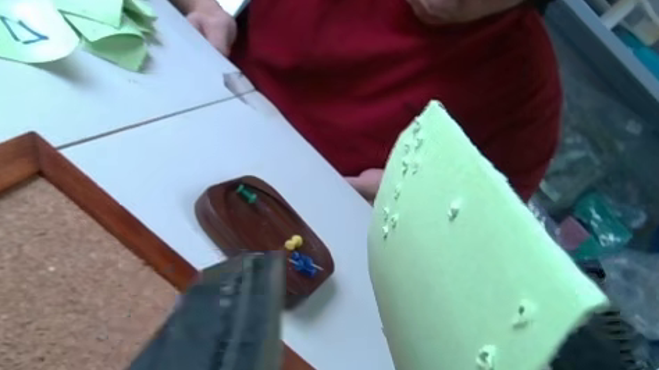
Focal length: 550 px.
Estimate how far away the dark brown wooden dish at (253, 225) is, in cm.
33.5
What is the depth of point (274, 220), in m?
0.361
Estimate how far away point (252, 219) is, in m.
0.346
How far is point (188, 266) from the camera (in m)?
0.255
